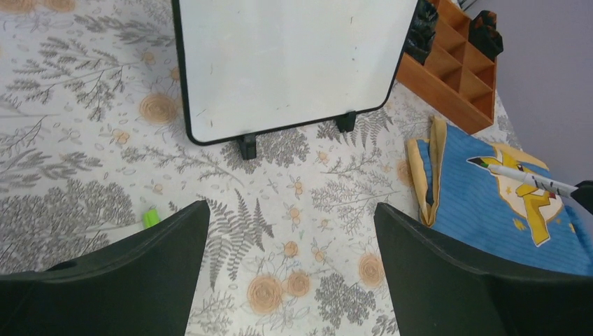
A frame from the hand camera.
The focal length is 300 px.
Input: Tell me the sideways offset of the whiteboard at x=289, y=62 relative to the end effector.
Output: 8 mm left
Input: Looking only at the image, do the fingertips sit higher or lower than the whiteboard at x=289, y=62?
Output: Lower
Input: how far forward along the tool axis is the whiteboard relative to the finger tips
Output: Approx. 214 mm
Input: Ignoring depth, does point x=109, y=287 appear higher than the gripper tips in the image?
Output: No
